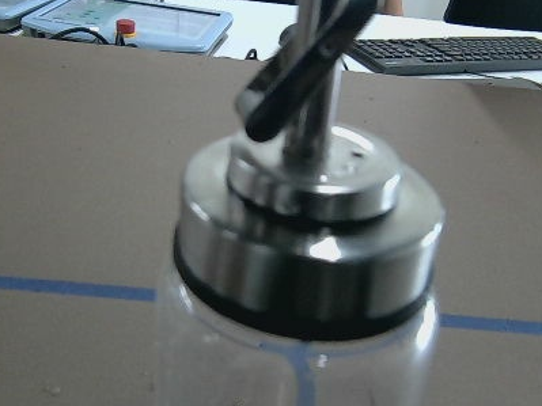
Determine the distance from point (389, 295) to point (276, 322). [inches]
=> 0.8
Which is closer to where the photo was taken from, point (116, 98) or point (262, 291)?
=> point (262, 291)
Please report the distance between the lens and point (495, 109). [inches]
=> 25.4
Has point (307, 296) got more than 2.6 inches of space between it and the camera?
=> Yep.
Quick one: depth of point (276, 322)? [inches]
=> 4.2
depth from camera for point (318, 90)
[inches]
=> 4.3
